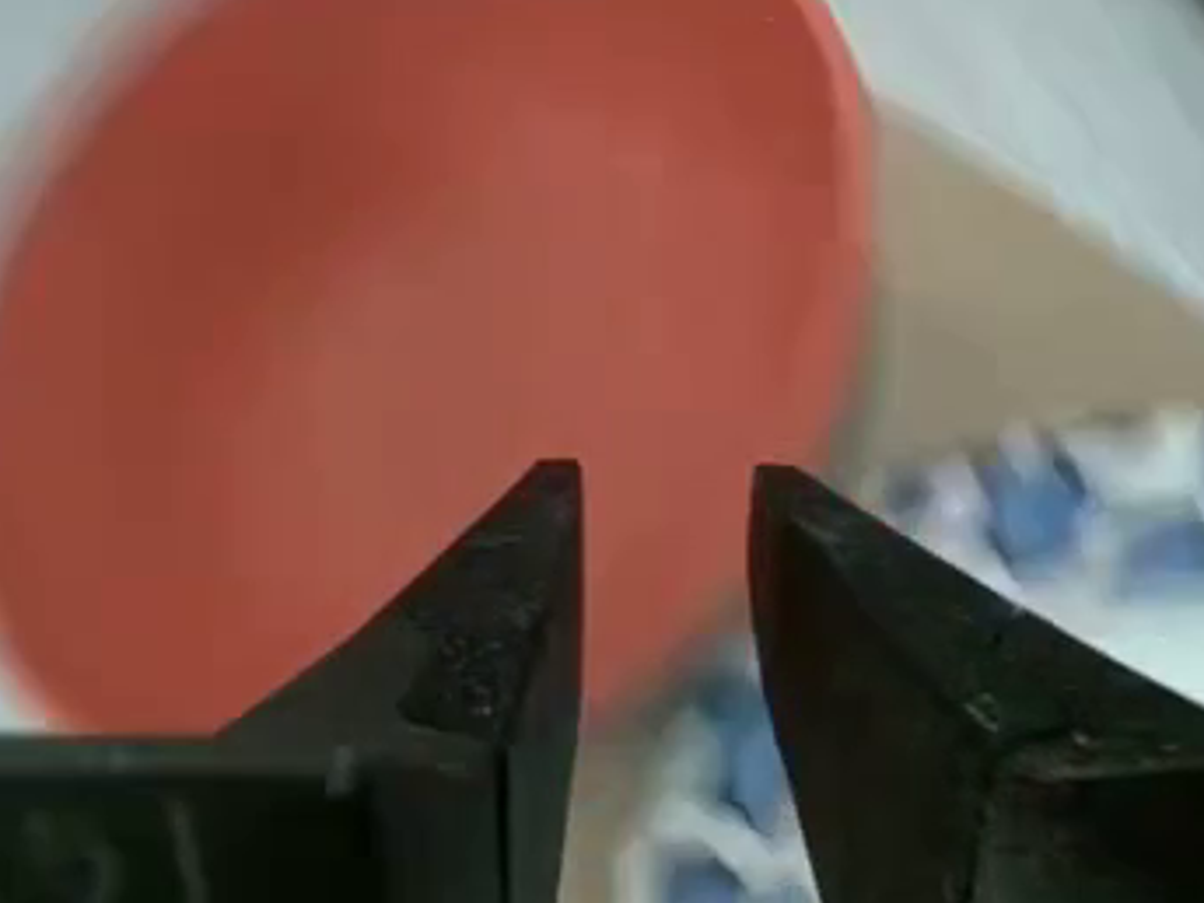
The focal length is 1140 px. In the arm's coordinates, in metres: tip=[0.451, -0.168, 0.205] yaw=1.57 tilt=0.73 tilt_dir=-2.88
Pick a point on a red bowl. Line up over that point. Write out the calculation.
Red bowl: pixel (379, 278)
Where the gripper would land: (776, 640)
Offset right in the image ≈ -0.080 m
Offset up in the image ≈ 0.074 m
Image right, in the arm's axes = (cos(yaw), sin(yaw)) = (cos(1.57), sin(1.57)) = (0.001, 1.000)
Image up, in the arm's axes = (-sin(yaw), cos(yaw)) = (-1.000, 0.001)
Move = offset right · image right + offset up · image up = -0.080 · (0.001, 1.000) + 0.074 · (-1.000, 0.001) = (-0.074, -0.080) m
Goal = tip + move = (0.451, -0.168) + (-0.074, -0.080) = (0.377, -0.248) m
Length of the move = √((-0.074)² + (-0.080)²) = 0.109 m
Lined up before the move (within 0.02 m)? 0.109 ≥ 0.02, so no
